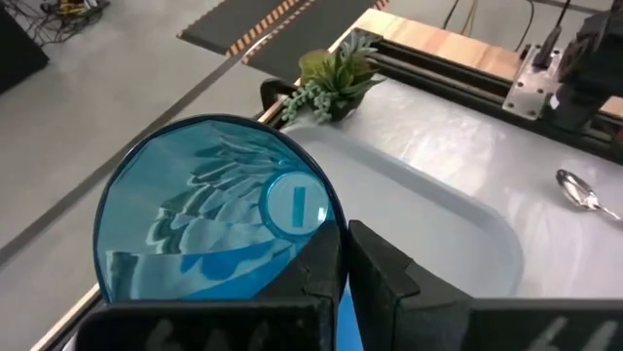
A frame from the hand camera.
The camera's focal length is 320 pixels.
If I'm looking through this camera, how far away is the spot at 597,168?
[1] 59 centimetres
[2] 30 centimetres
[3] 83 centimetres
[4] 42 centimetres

4

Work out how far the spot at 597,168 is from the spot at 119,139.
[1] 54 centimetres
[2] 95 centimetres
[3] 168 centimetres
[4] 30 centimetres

3

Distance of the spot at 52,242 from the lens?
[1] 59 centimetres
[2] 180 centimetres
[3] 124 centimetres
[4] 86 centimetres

3

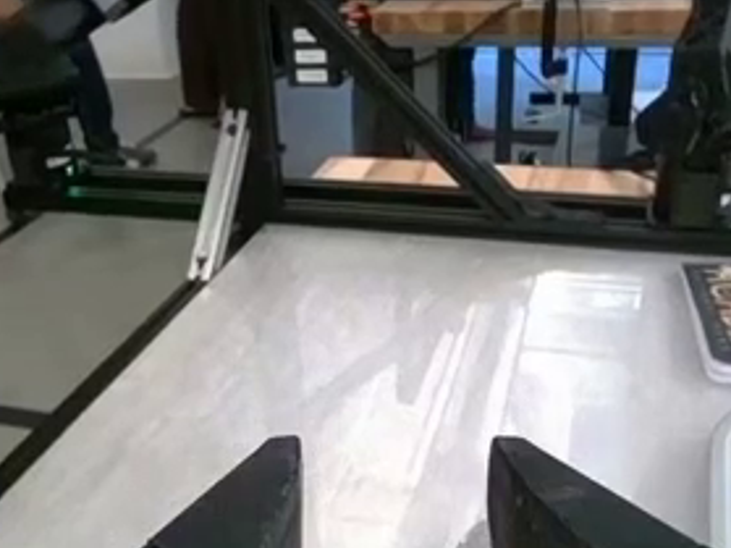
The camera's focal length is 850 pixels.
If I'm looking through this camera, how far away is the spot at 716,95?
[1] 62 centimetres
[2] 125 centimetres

1

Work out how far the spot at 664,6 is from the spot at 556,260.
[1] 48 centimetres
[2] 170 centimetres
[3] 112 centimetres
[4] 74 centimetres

3

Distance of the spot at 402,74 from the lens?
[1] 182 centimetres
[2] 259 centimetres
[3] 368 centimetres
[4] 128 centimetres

1

